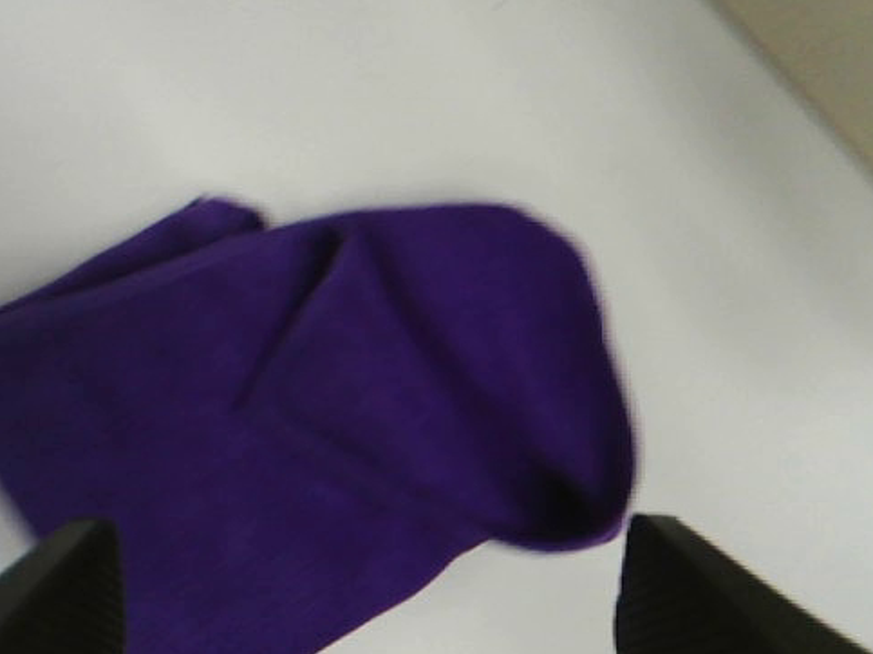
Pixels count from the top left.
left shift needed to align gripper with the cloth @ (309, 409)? Yes
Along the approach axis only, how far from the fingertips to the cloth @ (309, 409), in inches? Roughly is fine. Moving straight along its axis, the tool tip reaches the level of the cloth @ (309, 409) after 6 in.
